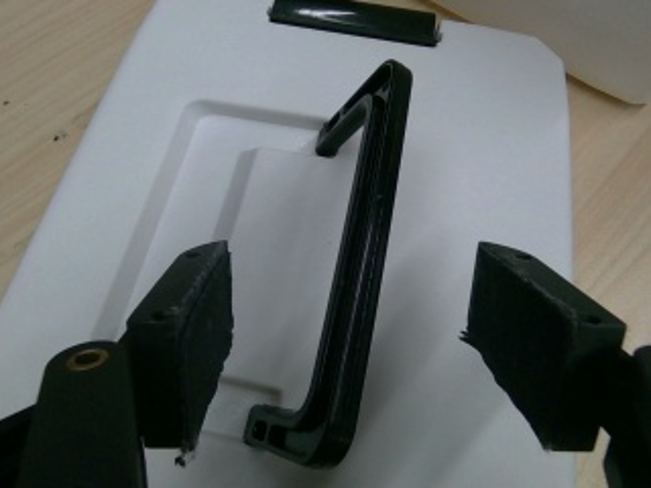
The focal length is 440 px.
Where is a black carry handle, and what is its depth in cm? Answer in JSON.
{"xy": [308, 434], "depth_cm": 9.5}
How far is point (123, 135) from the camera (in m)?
0.166
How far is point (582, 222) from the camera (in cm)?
17.7
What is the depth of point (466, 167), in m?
0.162
